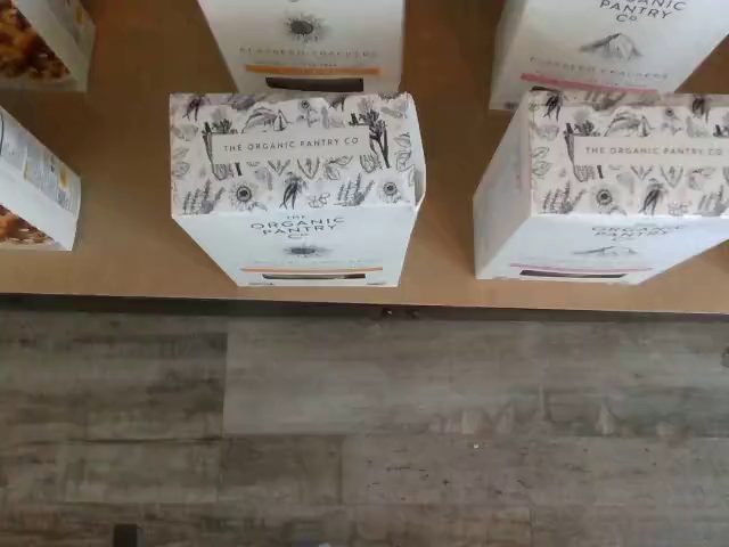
Prompt: Camera distance of the bottom shelf at (137, 256)? [meters]
Response: Around 0.513 metres.

Prompt: Camera distance of the pink strip at (570, 271)? [meters]
Response: Around 0.463 metres.

Prompt: Camera distance of the white box at (296, 188)? [meters]
Response: Around 0.333 metres.

Prompt: Camera distance of point (369, 503)? [meters]
Response: Around 0.548 metres.

